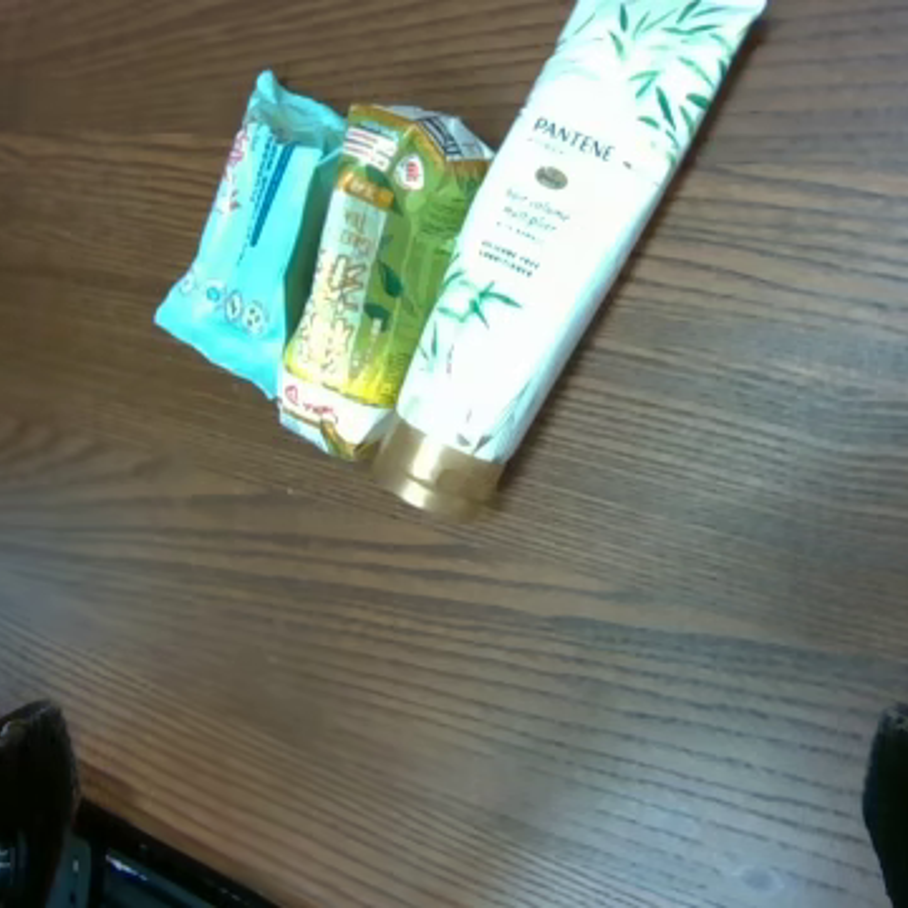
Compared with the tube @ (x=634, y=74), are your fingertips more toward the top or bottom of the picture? Bottom
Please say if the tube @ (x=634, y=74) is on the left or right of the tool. Right
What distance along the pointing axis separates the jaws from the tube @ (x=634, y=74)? 0.244 meters
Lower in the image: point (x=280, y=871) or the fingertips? Point (x=280, y=871)
